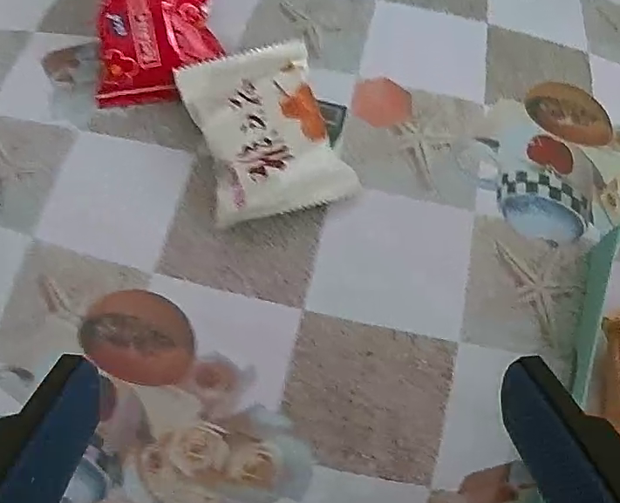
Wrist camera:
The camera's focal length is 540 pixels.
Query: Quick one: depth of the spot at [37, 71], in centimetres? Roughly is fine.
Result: 27 centimetres
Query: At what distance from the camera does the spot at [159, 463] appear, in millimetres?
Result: 198 millimetres
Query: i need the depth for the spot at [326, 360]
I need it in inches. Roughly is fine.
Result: 8 inches
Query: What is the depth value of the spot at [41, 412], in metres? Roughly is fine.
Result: 0.08 metres
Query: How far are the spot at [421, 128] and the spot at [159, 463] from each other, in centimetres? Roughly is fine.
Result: 19 centimetres
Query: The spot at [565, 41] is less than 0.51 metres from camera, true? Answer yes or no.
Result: yes
